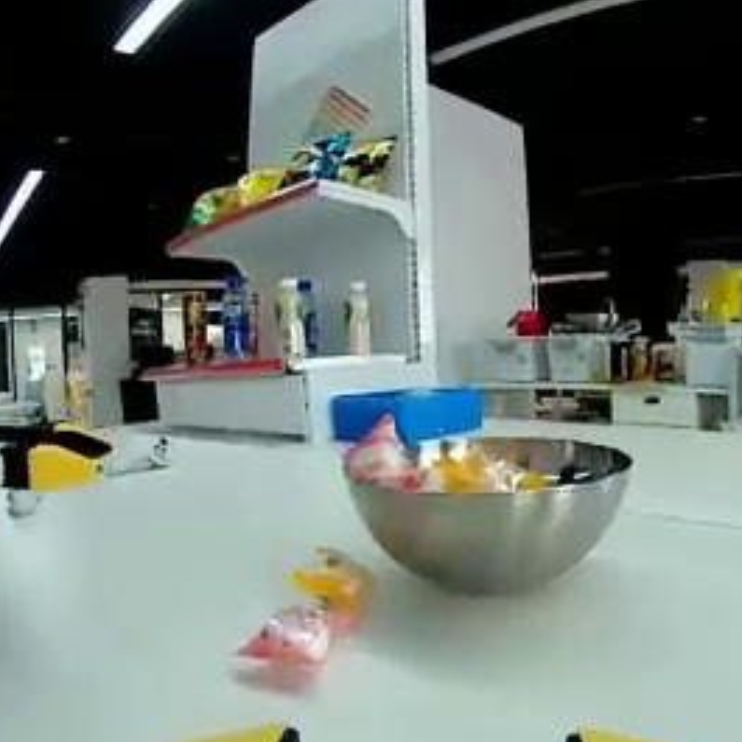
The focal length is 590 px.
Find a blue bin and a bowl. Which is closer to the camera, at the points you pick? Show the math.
Blue bin: at (427, 413), depth ≈ 111.6 cm
Bowl: at (469, 544), depth ≈ 33.4 cm
Comparison: 33.4 < 111.6
Closer to the camera: bowl
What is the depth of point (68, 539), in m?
0.538
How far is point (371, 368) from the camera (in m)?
1.260
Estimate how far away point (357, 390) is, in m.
1.225
